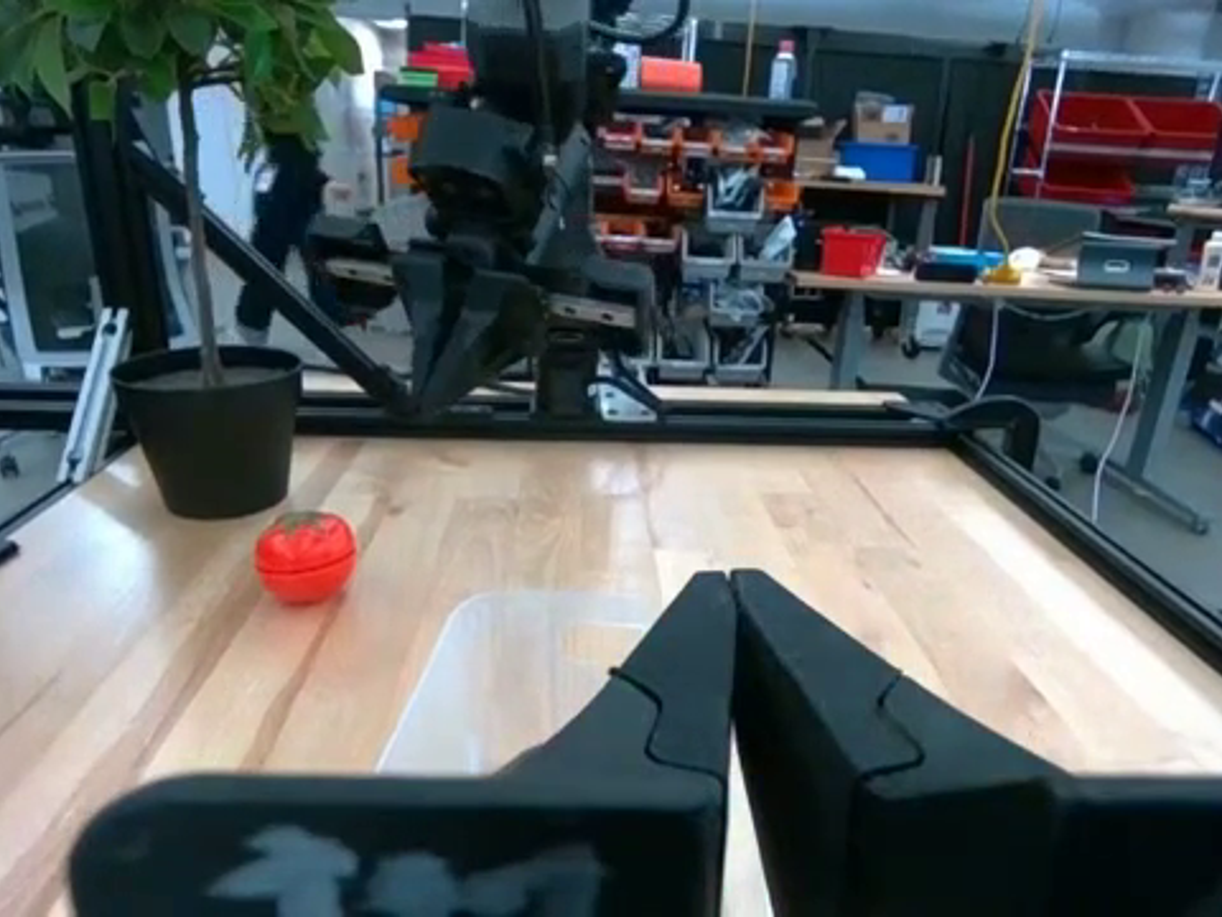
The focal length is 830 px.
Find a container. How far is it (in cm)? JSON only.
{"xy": [887, 161], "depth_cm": 368.2}
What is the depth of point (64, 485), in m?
0.598
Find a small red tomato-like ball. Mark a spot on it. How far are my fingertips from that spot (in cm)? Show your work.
Where the fingertips would meet: at (725, 600), depth ≈ 10.9 cm
Small red tomato-like ball: at (304, 561), depth ≈ 45.2 cm
Forward = object depth - fingertip depth = 45.2 - 10.9 = 34.3 cm
Right of the fingertips ≈ -19.9 cm
Down from the fingertips ≈ 3.7 cm
Total distance = √(forward² + right² + down²) = √(34.3² + (-19.9)² + 3.7²) = 39.8 cm
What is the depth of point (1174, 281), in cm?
246.8
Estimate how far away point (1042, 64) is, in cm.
401.3
